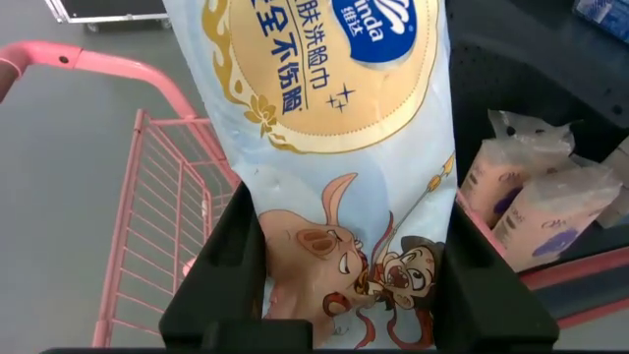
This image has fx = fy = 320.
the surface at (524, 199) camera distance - 49.6 centimeters
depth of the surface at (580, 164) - 53.3 centimeters
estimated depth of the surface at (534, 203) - 48.2 centimeters
